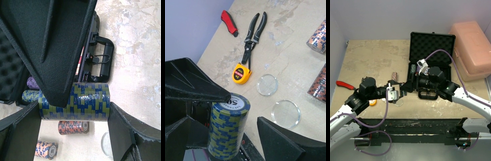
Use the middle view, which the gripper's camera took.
jaw tips to the orange tape measure @ (241, 73) forward along the gripper's axis:
261mm.
the orange tape measure @ (241, 73) side-to-side offset from the gripper axis:
Right by 53mm.
